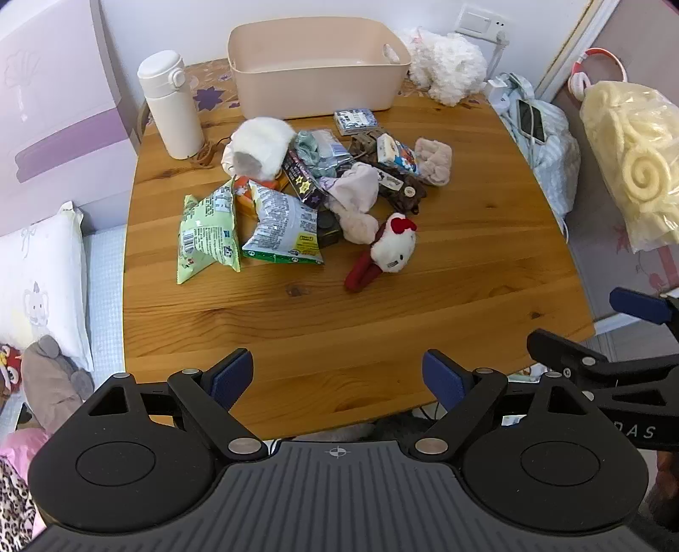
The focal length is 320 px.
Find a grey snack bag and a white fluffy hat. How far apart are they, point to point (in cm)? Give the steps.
Grey snack bag: pixel (281, 227), depth ≈ 34.4 cm
White fluffy hat: pixel (258, 147), depth ≈ 35.5 cm
Offset in the image plane ≈ 11.3 cm
Depth offset = 35.5 - 34.4 = 1.1 cm
Straight-line distance = √(offset in the image plane² + depth offset²) = √(11.3² + 1.1²) = 11.4 cm
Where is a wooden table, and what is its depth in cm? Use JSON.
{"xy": [467, 276], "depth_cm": 42.9}
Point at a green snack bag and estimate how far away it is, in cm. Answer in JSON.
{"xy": [207, 236], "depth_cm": 32.3}
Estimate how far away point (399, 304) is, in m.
0.40
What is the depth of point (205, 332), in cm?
34.9
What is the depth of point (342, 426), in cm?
33.9
